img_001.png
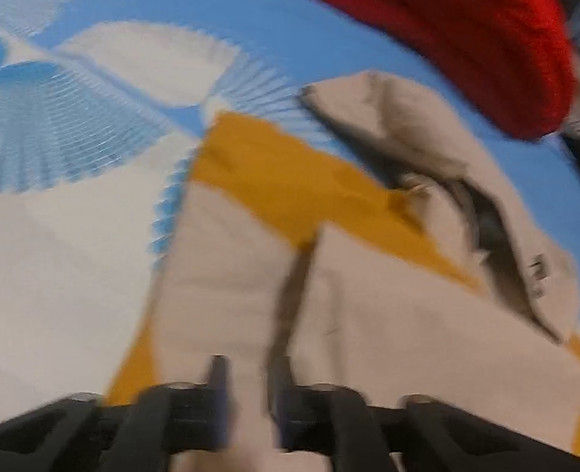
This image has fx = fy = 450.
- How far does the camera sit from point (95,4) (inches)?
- 14.8 inches
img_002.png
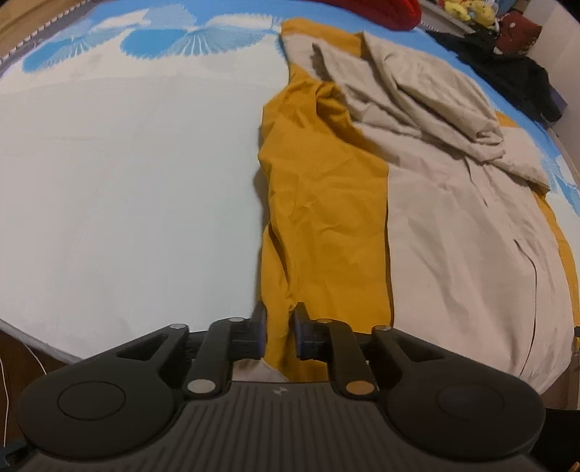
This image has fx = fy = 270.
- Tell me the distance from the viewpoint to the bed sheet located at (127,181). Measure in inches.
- 8.8 inches
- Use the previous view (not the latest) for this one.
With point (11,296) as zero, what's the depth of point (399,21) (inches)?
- 16.2 inches
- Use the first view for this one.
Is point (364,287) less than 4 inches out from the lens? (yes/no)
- no
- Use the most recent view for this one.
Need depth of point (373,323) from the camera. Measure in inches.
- 7.8 inches
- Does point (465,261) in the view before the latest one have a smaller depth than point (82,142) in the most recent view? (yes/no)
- no
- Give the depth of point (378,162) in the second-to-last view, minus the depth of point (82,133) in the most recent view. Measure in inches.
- 7.7 inches
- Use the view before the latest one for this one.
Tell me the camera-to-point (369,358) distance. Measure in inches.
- 9.3 inches
